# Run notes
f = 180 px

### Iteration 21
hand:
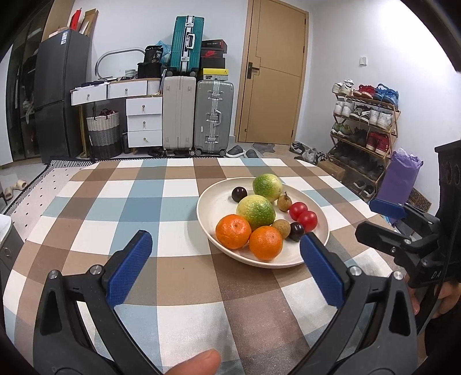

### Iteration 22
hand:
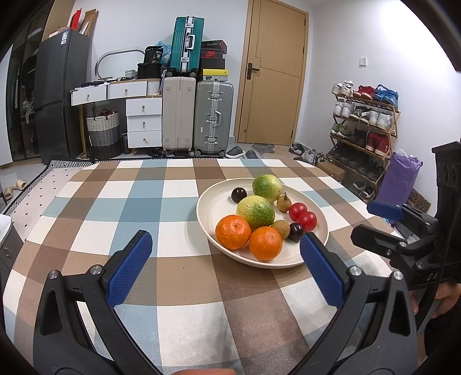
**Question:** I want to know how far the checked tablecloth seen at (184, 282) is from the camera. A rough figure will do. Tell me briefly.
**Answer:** It's about 163 millimeters away.

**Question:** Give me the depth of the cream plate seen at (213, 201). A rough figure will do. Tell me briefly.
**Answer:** Somewhere near 284 millimeters.

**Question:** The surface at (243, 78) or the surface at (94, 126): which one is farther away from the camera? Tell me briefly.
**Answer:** The surface at (243, 78).

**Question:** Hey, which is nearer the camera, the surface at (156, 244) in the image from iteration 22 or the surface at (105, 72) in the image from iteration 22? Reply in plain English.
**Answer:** The surface at (156, 244) in the image from iteration 22, by the look of it.

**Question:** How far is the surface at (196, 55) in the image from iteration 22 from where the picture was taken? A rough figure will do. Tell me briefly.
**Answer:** I'd estimate 1324 millimeters.

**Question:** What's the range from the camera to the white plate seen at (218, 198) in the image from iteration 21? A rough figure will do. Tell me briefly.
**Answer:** Close to 294 millimeters.

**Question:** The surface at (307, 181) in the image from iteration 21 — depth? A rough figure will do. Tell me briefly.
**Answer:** Estimated at 414 millimeters.

